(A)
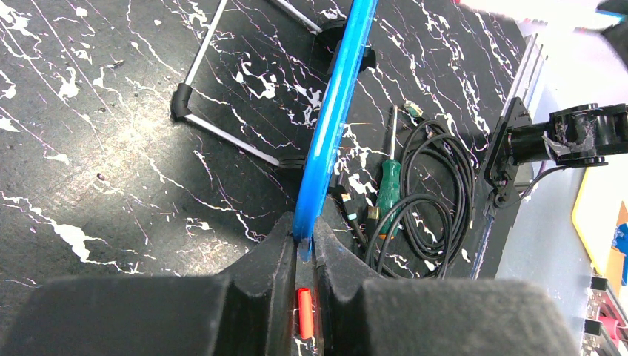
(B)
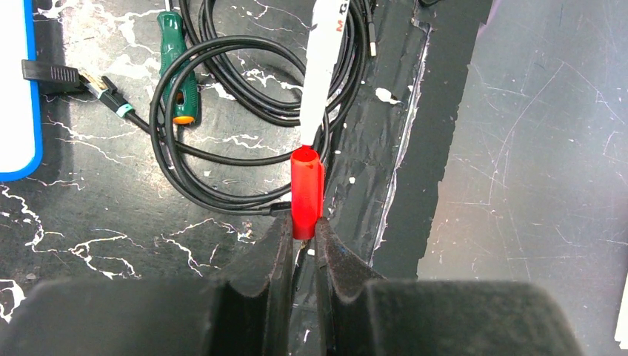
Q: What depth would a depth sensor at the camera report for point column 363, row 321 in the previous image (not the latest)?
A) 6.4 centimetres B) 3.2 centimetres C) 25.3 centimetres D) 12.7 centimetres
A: B)
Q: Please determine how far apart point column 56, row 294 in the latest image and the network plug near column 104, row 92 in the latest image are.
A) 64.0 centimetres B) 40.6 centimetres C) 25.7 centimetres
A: C)
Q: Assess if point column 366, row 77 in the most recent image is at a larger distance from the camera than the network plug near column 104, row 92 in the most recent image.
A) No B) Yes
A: B)
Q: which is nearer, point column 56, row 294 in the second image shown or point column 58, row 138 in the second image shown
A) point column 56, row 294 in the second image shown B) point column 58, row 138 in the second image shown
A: A)
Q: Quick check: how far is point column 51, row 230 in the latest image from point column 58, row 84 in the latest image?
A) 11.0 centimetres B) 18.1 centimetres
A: A)
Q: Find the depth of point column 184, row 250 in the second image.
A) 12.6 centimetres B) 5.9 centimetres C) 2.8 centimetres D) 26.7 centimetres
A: D)
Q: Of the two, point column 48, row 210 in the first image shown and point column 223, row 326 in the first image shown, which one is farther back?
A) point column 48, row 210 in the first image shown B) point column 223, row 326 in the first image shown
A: A)
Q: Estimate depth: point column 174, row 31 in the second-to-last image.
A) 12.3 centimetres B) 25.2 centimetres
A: B)
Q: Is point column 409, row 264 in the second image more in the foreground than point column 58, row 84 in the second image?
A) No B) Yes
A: A)
